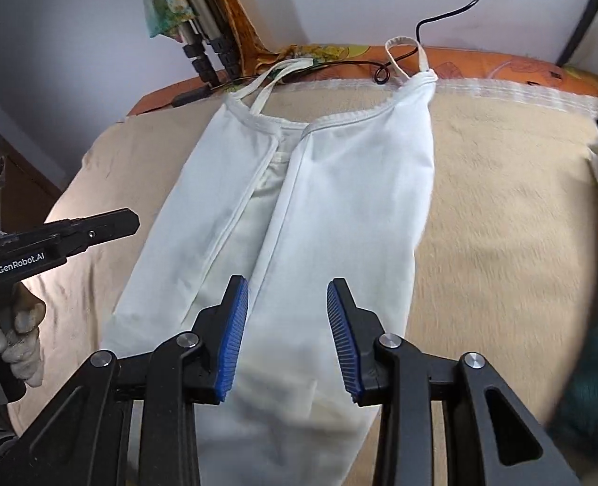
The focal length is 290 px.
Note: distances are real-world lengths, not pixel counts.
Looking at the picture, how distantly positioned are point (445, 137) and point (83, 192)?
0.451 metres

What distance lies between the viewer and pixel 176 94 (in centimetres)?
39.4

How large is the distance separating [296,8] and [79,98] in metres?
0.692

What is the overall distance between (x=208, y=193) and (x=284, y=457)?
0.192 meters

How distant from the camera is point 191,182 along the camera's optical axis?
0.764 ft

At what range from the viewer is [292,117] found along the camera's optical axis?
24.9 cm

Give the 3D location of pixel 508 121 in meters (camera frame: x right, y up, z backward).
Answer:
(0.167, 0.090, -0.172)

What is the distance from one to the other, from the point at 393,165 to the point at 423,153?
2.3 centimetres

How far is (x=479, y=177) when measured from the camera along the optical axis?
162 mm

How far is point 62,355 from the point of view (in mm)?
198

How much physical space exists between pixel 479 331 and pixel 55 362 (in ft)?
1.126

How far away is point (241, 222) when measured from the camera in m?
0.200

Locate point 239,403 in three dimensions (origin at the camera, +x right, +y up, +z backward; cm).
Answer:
(-3.0, -8.6, -13.7)

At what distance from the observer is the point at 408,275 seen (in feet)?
0.463

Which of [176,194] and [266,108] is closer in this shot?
[176,194]

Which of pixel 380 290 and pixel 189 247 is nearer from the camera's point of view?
pixel 380 290

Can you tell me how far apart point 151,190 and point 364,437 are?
277 mm

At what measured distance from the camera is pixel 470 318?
0.127m

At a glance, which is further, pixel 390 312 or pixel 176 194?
pixel 176 194

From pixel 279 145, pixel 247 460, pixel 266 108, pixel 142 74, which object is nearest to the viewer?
pixel 247 460

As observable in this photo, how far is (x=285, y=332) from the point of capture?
15.0 centimetres

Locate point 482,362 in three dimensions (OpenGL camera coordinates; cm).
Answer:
(5.4, -3.6, -6.9)

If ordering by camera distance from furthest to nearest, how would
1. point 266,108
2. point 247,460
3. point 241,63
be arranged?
1. point 241,63
2. point 266,108
3. point 247,460
